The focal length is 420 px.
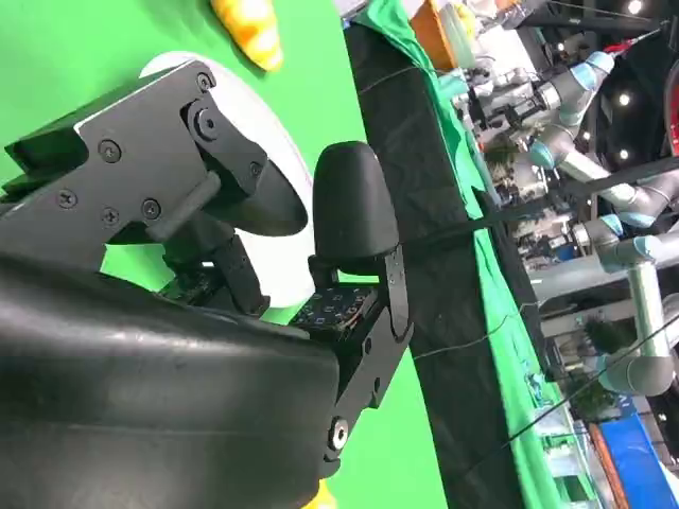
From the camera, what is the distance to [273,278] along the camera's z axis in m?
0.32

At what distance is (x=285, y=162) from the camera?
39.2cm

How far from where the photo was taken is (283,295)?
0.31 meters

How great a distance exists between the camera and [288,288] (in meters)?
0.32
